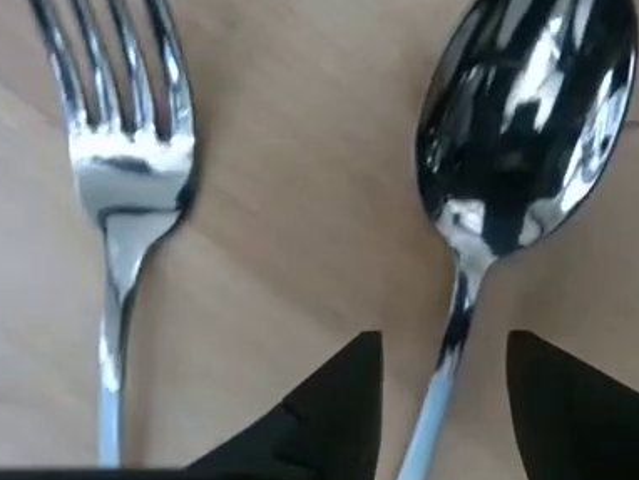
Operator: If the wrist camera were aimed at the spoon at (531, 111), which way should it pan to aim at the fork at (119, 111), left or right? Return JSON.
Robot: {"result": "left"}
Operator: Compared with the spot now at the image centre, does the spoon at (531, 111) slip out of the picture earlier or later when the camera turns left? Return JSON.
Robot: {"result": "earlier"}
